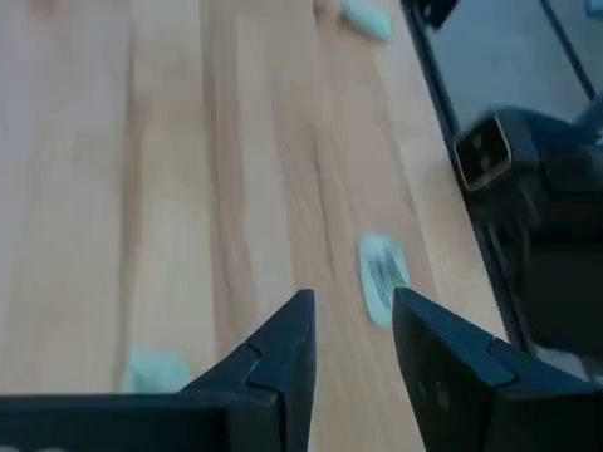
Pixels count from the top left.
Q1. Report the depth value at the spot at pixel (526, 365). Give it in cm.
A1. around 6.3 cm

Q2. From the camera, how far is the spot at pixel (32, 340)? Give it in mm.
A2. around 187 mm

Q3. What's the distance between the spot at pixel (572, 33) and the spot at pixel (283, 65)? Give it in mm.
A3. around 2331 mm

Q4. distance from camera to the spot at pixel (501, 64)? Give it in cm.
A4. around 171.5 cm

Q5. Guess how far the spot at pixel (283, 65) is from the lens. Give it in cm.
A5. around 30.5 cm

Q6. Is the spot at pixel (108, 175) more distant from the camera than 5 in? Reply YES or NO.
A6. YES

